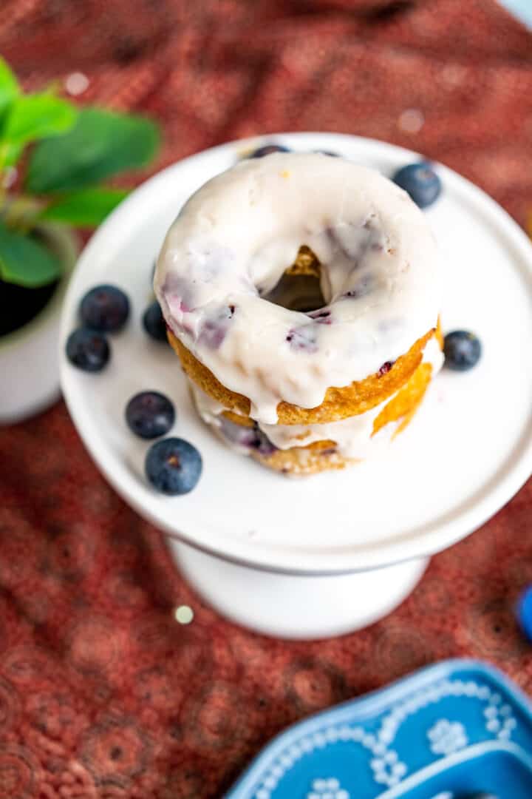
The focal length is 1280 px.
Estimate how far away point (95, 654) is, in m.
0.420
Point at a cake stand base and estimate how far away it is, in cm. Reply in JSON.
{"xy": [297, 593], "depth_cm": 42.3}
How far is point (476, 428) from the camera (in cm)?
36.4
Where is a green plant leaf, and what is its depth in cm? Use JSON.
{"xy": [92, 151], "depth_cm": 42.6}
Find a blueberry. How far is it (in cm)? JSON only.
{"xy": [173, 466], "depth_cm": 34.9}
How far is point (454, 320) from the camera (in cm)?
37.9
